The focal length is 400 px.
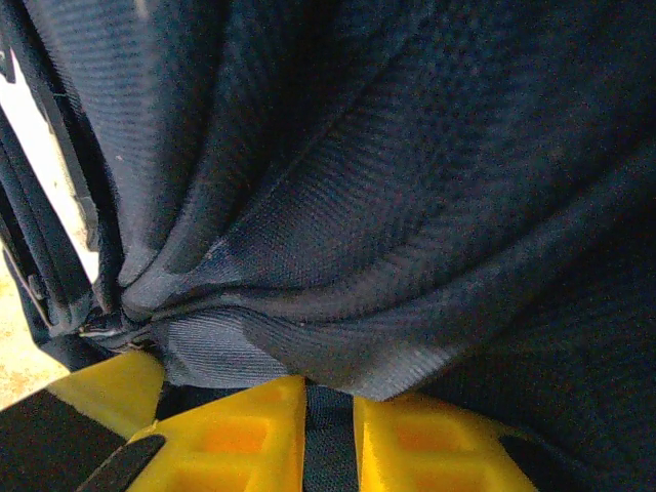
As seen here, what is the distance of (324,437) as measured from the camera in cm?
9.5

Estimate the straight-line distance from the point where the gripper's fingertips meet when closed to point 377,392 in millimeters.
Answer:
27

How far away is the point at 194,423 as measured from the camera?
6.8 centimetres

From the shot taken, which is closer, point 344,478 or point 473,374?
point 473,374

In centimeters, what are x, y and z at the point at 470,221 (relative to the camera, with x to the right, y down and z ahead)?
(1.8, -0.3, 5.1)

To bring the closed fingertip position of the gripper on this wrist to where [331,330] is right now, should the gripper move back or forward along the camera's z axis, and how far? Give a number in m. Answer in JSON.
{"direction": "back", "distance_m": 0.023}

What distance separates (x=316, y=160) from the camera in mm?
62

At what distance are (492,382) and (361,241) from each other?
0.034 m

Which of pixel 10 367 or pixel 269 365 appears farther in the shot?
pixel 10 367

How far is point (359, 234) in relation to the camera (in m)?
0.062

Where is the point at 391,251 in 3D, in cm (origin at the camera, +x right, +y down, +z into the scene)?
(0.9, 0.1, 6.0)

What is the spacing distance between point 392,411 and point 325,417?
29mm

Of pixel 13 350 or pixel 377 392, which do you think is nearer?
pixel 377 392

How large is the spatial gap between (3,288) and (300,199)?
70.2 centimetres

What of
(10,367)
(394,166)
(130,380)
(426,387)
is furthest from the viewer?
(10,367)

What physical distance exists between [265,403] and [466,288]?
44mm

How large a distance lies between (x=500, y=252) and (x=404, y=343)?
0.81 inches

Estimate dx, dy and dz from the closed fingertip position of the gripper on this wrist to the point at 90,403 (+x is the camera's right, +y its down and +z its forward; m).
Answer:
(-0.076, 0.015, 0.032)

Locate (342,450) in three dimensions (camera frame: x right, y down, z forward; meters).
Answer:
(0.003, 0.049, 0.095)

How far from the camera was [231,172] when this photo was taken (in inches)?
2.59

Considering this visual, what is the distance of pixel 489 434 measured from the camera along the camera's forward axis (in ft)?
0.211

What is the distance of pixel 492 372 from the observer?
0.222 ft

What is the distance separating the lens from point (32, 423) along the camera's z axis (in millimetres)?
113

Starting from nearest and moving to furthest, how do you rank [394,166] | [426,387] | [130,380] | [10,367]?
[394,166], [426,387], [130,380], [10,367]

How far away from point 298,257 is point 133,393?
10.4cm

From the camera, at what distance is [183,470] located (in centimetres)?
5.8

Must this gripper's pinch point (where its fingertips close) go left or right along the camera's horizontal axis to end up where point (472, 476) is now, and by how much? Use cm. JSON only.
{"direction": "right", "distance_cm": 2.0}
